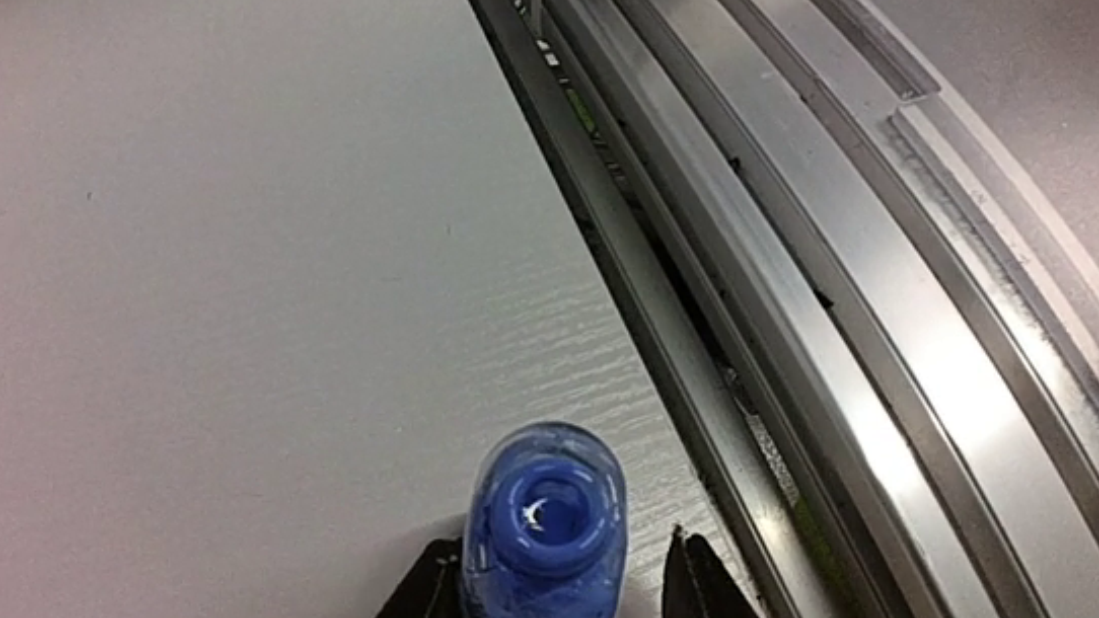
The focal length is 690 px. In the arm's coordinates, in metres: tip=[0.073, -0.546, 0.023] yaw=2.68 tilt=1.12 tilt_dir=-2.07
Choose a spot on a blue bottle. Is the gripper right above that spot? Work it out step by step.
Blue bottle: pixel (572, 570)
Going straight down, the gripper lands at: (566, 572)
Error right in the picture ≈ -0.001 m
Error up in the picture ≈ -0.005 m
Picture right, in the arm's axes = (cos(yaw), sin(yaw)) = (cos(2.68), sin(2.68)) = (-0.895, 0.445)
Picture up, in the arm's axes = (-sin(yaw), cos(yaw)) = (-0.445, -0.895)
Move = error right × picture right + error up × picture up = -0.001 × (-0.895, 0.445) + (-0.005) × (-0.445, -0.895) = (0.003, 0.004) m
Target = tip + move = (0.073, -0.546) + (0.003, 0.004) = (0.076, -0.542) m
Length of the move = √(0.003² + 0.004²) = 0.005 m
Lined up (within 0.02 m)? 0.005 < 0.02, so yes
